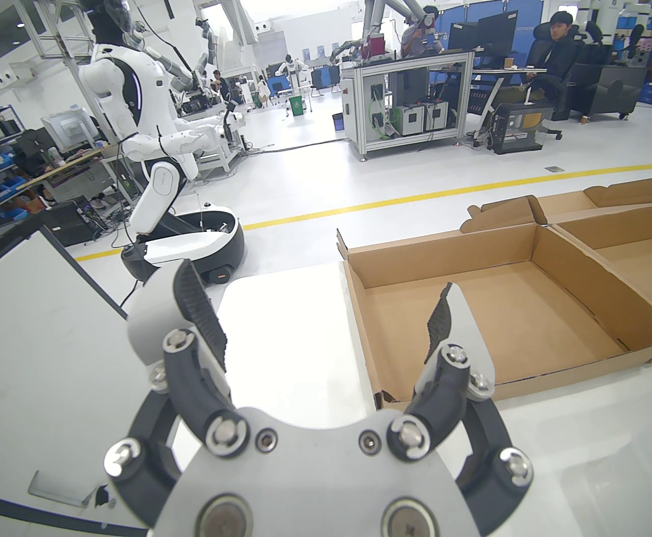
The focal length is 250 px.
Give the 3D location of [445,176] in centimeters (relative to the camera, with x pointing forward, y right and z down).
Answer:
(220.2, 119.4, -87.7)

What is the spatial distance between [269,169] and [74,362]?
10.216 ft

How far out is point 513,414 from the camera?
0.785 ft

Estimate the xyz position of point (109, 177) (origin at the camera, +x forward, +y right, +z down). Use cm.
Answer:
(322.0, -285.8, -130.0)

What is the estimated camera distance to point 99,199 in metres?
3.198

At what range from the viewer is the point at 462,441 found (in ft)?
0.762

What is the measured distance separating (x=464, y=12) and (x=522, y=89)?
45.33 inches

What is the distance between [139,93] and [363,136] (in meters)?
2.233

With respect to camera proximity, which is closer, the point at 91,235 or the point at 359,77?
the point at 359,77

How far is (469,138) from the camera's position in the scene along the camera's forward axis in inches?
114.12

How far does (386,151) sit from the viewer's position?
2848 millimetres

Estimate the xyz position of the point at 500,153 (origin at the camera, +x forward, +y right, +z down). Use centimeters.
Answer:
(245.7, 195.1, -124.6)

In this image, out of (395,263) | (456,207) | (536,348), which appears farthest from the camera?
(456,207)

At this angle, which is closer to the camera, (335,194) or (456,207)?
(456,207)

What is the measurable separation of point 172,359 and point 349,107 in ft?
10.636

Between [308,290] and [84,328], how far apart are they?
1.414ft

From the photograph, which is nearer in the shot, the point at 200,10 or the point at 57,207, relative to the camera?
the point at 57,207

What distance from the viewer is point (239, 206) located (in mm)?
2461

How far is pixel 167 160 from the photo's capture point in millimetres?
1233

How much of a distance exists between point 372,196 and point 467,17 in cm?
256.0

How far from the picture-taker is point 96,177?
3025mm

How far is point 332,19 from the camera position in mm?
4422

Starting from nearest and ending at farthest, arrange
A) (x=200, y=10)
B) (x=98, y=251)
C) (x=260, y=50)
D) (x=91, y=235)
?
(x=98, y=251)
(x=91, y=235)
(x=200, y=10)
(x=260, y=50)
